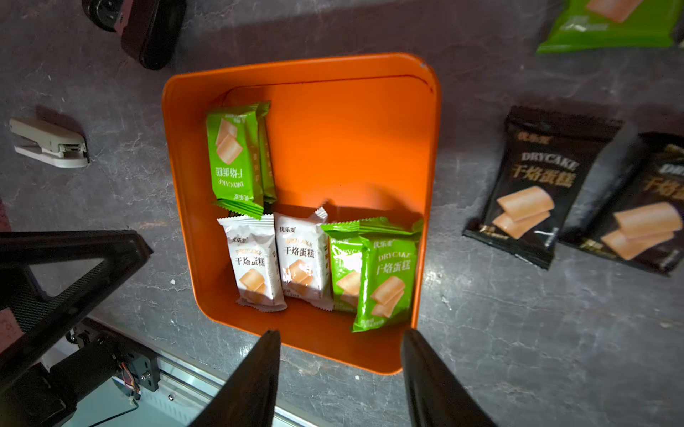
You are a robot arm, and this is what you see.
Q: what depth is the point at 303,88 at
I need it in cm. Leave out the unit.
A: 19.2
Q: Which is closer to the camera if you compare the point at 154,317 and the point at 153,58?
A: point at 153,58
Q: How far is the point at 154,317 away from the point at 313,116 in cm? Leave out the unit.
A: 36.6
Q: Estimate the distance from the camera to the point at 598,71. I need it in cm. Leave out the unit.
A: 13.6
Q: Which sits further from the lens, the point at 576,232 or the point at 460,314?
A: point at 460,314
Q: I'd like to know the distance between the point at 598,71 and the point at 576,232. I need it in cm. Leave out the unit.
A: 9.0
